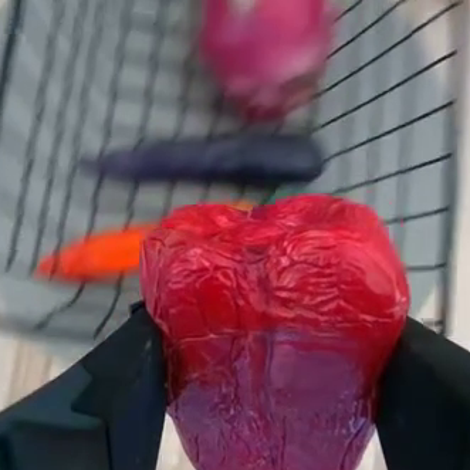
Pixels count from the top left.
Where should a robot be, left or right of the basket seen at (104,87), to pull it away from the side edge of the picture it's nearest? Answer in JSON.
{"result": "right"}
Would tapping the basket seen at (104,87) from the right move it closer to the middle of the image? Answer in JSON.
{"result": "no"}
